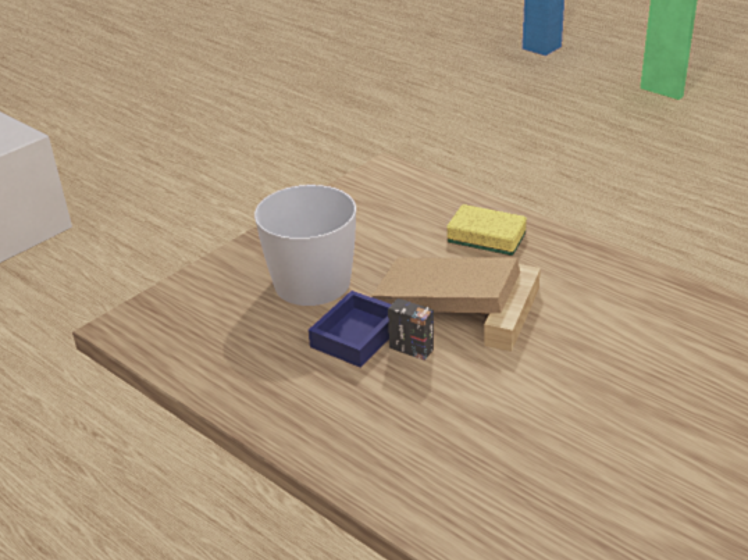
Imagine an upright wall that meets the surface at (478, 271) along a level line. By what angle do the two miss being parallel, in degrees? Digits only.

77

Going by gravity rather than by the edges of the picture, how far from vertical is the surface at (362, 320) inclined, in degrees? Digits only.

89

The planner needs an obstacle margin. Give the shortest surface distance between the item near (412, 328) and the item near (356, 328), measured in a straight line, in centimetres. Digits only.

0.9

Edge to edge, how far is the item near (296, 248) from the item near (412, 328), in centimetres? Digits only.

10.2

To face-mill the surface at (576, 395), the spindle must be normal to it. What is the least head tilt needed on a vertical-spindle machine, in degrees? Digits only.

0

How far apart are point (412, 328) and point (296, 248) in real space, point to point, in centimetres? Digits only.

16.8

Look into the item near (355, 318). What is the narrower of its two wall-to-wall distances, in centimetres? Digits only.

5.8

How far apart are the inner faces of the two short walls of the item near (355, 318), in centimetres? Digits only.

7.4

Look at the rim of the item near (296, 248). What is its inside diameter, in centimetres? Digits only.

11.8

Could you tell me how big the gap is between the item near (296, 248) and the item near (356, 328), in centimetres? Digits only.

2.3

